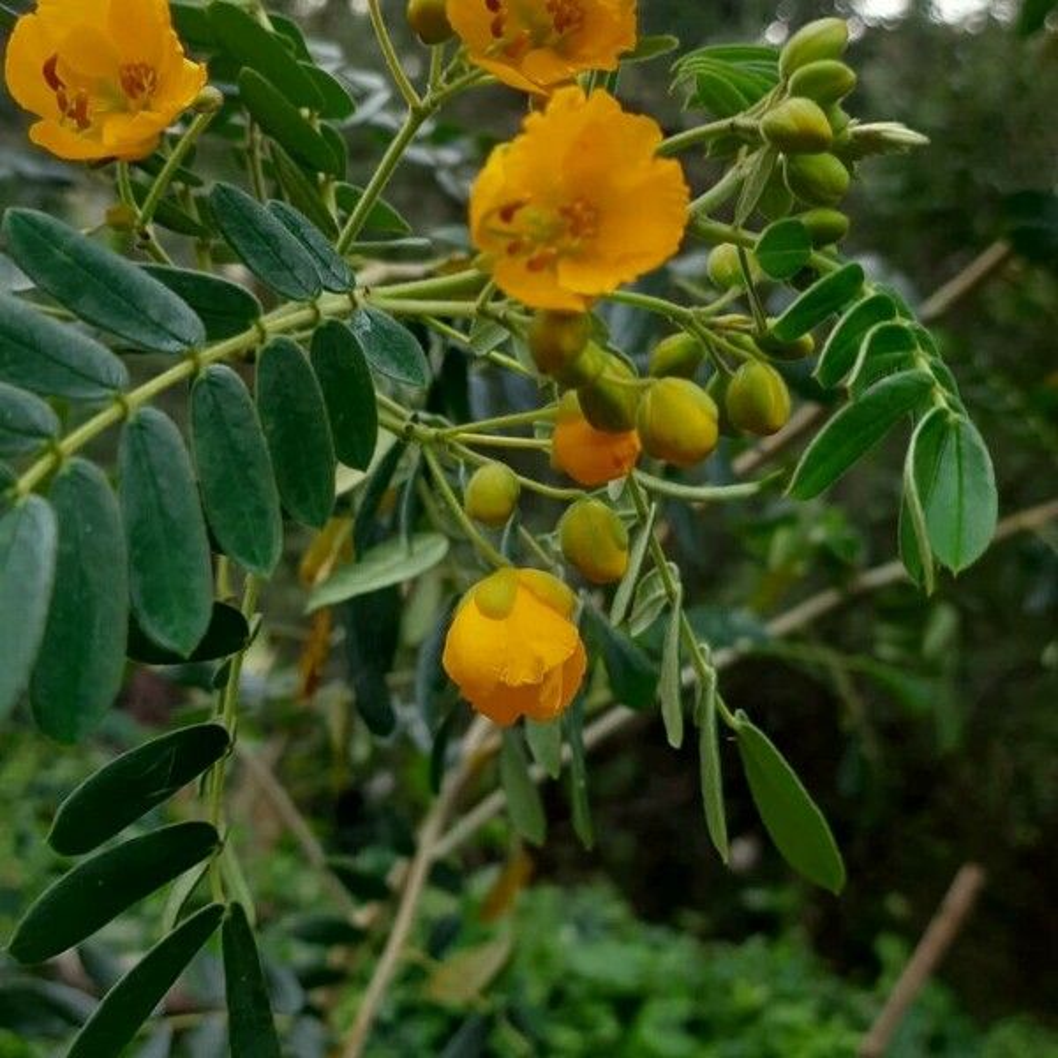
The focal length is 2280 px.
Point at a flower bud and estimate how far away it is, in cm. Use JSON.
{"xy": [589, 447], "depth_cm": 34.9}
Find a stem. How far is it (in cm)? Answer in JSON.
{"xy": [173, 166], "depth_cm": 36.5}
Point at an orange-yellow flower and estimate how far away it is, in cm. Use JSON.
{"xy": [577, 203], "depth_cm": 31.9}
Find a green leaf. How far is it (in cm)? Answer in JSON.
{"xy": [83, 607], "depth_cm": 30.6}
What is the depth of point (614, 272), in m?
0.32
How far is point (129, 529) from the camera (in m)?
0.32
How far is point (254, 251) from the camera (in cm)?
34.0
